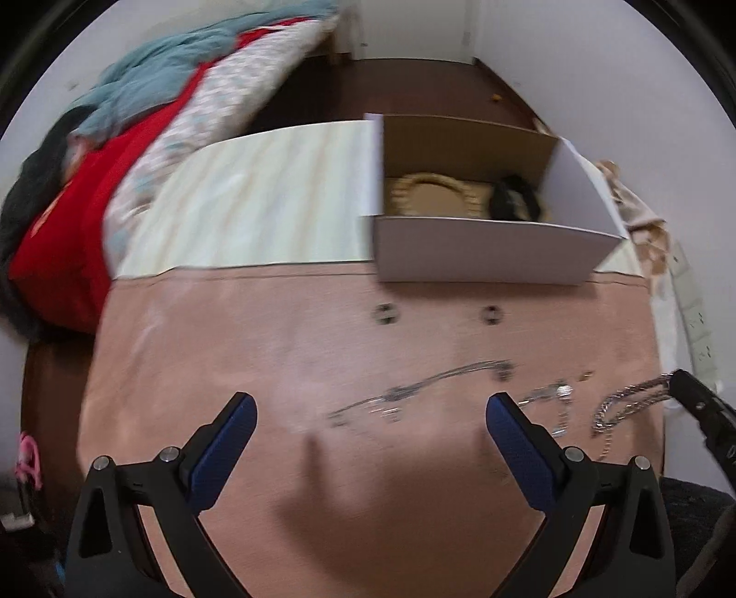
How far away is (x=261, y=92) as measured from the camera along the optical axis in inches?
17.67

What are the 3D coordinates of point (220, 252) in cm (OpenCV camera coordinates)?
(-13.4, -5.3, 22.3)

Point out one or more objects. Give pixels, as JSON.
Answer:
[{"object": "thin chain", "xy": [423, 382]}]

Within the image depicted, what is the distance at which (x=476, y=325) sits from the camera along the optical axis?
0.19m

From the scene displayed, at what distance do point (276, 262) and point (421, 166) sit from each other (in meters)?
0.15

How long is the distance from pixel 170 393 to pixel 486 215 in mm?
301

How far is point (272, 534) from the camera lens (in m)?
0.13

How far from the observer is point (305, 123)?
41.77 inches

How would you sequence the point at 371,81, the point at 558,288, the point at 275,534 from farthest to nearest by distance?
the point at 371,81
the point at 558,288
the point at 275,534

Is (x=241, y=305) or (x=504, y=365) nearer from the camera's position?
(x=504, y=365)

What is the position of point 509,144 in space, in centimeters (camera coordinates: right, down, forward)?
(12.3, -14.9, 19.5)

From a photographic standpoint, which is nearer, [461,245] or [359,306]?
[461,245]

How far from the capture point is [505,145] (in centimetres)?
19.7

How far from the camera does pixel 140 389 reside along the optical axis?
17.4 centimetres

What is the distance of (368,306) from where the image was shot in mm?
195

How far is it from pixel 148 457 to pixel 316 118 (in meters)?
1.37

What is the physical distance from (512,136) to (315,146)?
0.21 m

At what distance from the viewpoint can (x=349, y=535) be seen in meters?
0.13
